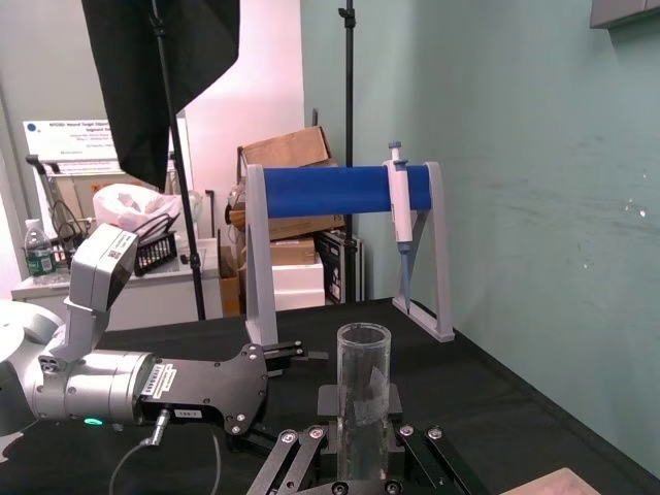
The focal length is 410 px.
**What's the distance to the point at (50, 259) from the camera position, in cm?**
Approximately 115.3 cm.

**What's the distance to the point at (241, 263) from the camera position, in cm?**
Approximately 209.9 cm.

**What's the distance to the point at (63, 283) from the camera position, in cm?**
Approximately 111.6 cm.

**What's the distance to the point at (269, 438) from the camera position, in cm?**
Approximately 30.1 cm.

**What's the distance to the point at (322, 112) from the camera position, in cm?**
Approximately 225.2 cm.

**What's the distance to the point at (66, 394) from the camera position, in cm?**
Approximately 30.4 cm.

